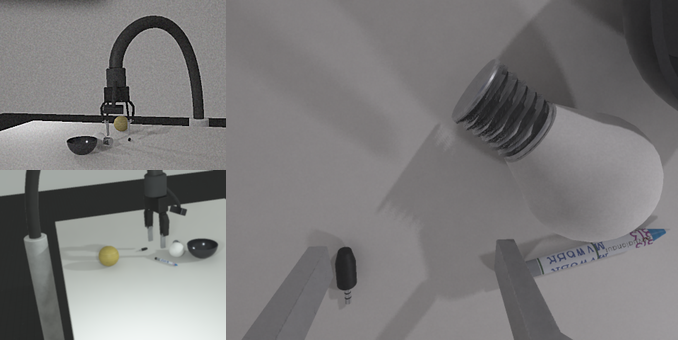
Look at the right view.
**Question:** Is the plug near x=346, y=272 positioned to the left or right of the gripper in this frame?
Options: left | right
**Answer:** left

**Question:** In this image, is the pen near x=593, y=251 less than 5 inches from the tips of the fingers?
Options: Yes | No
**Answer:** Yes

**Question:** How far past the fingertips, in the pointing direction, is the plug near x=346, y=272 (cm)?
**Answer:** 2.1 centimetres

